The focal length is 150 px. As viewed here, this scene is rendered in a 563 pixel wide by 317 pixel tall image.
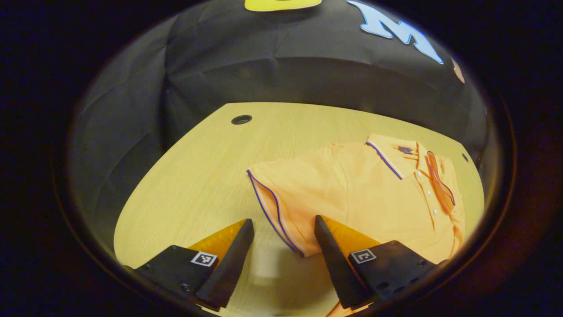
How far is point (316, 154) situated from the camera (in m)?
0.242

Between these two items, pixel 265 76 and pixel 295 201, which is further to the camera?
pixel 265 76

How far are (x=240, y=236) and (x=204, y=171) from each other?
167mm

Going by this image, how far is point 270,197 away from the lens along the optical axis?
174 mm

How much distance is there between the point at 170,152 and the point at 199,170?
0.465 feet

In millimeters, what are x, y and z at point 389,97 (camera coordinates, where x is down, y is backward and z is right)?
(-244, -349, 379)

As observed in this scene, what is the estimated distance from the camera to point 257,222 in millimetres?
154

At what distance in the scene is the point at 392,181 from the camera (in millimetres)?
186

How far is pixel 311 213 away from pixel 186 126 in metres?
0.819

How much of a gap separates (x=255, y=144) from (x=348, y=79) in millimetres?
388

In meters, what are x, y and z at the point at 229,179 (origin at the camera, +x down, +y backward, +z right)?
(0.037, -0.215, -0.083)

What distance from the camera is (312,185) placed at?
0.188 metres

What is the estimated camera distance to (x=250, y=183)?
20.6 cm

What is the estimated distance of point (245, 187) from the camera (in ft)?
0.659

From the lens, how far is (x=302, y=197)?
170mm

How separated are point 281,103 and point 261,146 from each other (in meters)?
0.267

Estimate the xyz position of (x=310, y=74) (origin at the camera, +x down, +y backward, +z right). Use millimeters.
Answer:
(-317, -388, 96)

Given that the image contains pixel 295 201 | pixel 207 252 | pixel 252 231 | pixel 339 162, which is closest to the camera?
pixel 207 252

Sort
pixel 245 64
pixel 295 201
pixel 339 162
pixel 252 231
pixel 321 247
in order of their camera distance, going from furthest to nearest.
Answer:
pixel 245 64 > pixel 339 162 > pixel 295 201 > pixel 252 231 > pixel 321 247

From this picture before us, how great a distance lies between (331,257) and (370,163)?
0.205 m

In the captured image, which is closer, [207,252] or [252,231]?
[207,252]

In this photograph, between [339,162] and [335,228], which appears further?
[339,162]

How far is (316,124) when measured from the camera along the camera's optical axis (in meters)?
0.338
